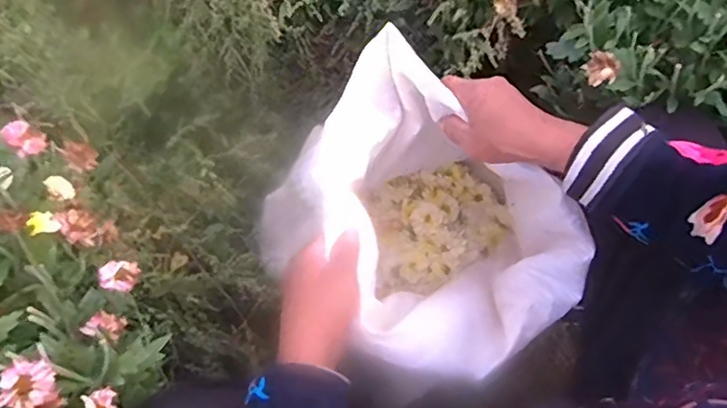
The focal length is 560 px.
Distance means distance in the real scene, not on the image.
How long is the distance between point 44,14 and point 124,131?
15.7 cm

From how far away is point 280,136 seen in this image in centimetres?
85.4

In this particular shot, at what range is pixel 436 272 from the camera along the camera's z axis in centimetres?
64.9

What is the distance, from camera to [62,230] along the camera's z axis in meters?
0.405

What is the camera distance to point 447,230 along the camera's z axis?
27.00 inches

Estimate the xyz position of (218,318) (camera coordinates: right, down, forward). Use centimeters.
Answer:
(-15.9, 12.6, 63.1)

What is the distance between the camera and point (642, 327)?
433 millimetres

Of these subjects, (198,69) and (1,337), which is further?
(198,69)

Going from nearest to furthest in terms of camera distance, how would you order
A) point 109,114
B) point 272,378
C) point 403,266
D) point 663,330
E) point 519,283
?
point 272,378 < point 663,330 < point 519,283 < point 403,266 < point 109,114

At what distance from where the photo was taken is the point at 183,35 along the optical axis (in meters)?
0.765

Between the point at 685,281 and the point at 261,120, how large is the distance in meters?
0.603

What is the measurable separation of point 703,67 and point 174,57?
2.044 feet

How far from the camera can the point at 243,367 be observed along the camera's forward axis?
61.3 cm

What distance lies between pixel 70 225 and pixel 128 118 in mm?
360

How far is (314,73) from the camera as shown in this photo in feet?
2.731

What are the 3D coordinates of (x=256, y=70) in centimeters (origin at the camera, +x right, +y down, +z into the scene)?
(-15.2, -19.1, 81.5)

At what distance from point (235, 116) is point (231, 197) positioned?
12.7 cm

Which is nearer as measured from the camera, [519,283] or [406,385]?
[406,385]

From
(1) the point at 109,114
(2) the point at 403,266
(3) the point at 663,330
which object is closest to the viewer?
(3) the point at 663,330

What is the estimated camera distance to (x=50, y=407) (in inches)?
13.47

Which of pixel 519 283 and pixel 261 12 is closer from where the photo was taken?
pixel 519 283

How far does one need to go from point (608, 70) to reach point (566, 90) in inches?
3.94

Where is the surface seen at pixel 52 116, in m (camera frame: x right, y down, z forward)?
(-0.358, -0.101, 0.670)
